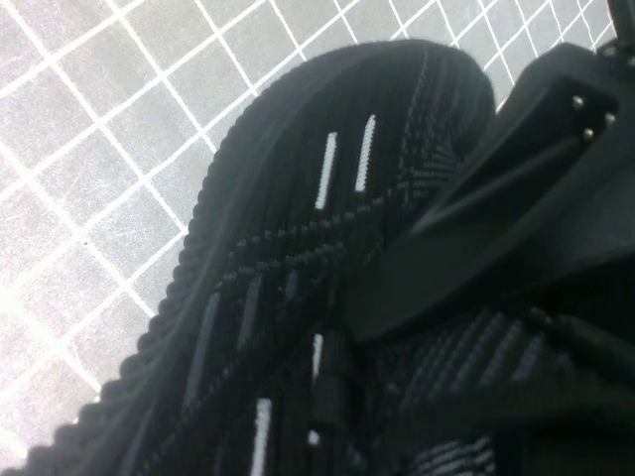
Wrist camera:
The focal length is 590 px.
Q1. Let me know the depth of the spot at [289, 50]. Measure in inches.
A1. 16.0 inches.

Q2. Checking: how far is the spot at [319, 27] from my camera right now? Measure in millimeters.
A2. Around 424 millimeters.

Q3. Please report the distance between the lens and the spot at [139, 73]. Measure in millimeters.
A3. It's about 343 millimeters away.

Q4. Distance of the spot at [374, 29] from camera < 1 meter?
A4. Yes.

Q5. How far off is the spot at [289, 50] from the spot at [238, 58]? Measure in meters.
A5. It's about 0.042 meters.

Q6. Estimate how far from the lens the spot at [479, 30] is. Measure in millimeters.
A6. Somewhere near 539 millimeters.

